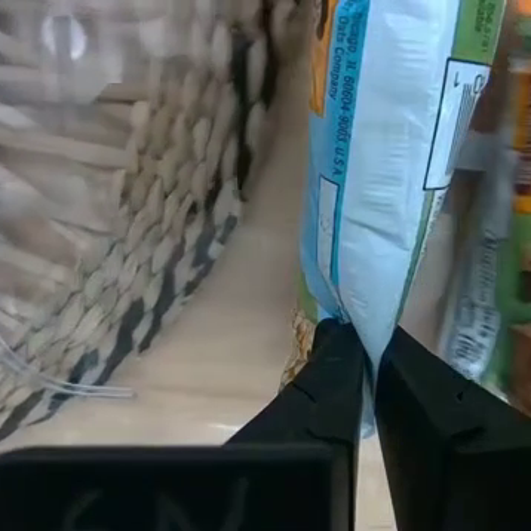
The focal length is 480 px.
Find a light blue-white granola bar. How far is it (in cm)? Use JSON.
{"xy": [370, 165], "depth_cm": 8.7}
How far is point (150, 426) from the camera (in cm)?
15.5
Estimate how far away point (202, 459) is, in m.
0.03
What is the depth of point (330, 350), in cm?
8.8
